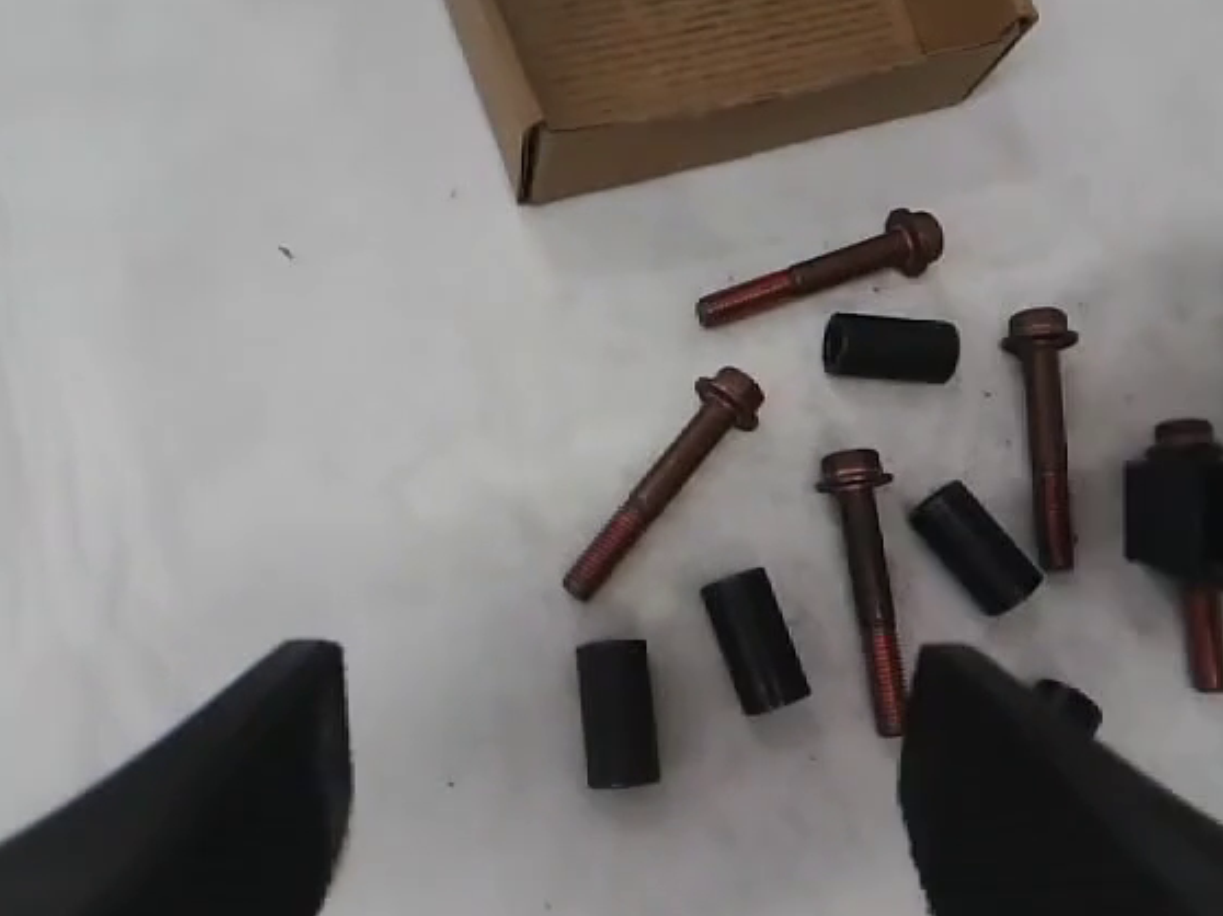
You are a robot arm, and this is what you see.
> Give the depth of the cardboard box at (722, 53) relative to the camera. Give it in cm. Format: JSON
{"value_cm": 32.8}
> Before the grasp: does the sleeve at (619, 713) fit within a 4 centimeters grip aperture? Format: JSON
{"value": true}
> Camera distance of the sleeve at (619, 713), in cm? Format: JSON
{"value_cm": 25.6}
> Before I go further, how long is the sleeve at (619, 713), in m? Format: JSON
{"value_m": 0.034}
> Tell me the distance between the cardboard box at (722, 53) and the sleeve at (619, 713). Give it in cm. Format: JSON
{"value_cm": 19.7}
